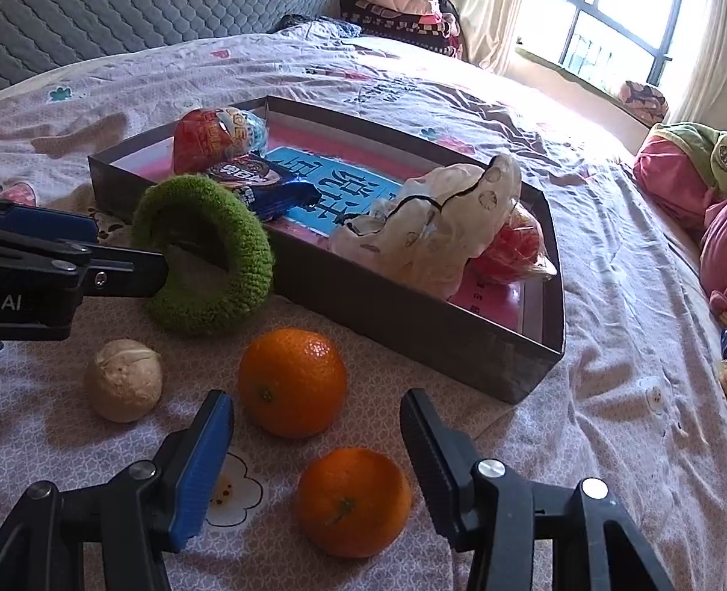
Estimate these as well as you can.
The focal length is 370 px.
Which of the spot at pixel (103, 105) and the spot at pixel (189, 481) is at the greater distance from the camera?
The spot at pixel (103, 105).
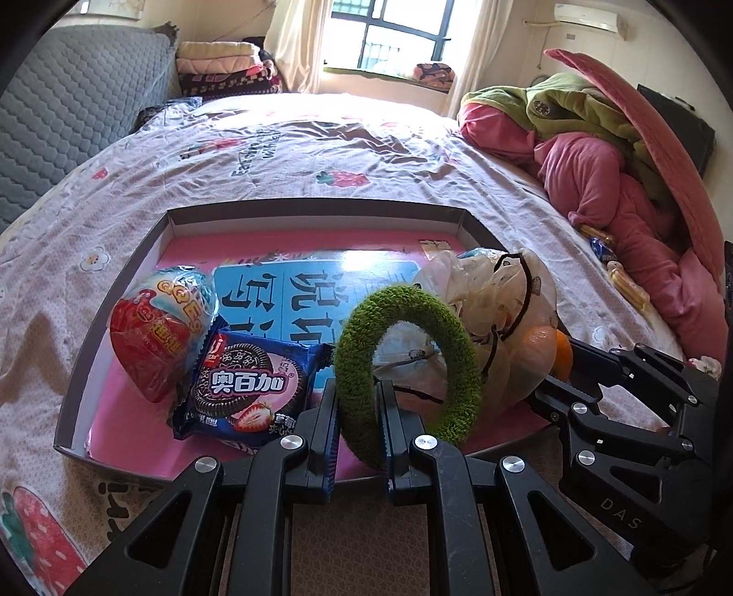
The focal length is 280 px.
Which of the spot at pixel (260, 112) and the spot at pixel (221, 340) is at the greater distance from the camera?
The spot at pixel (260, 112).
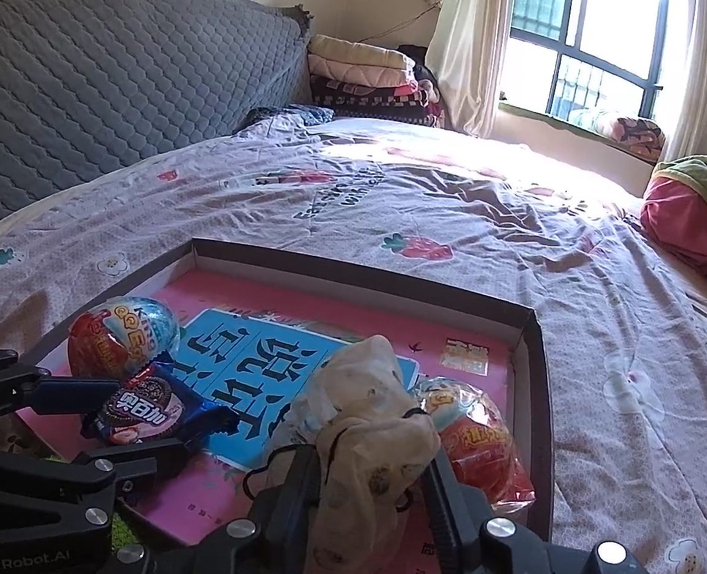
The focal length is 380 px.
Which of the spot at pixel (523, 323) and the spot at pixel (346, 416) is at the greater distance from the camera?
The spot at pixel (523, 323).
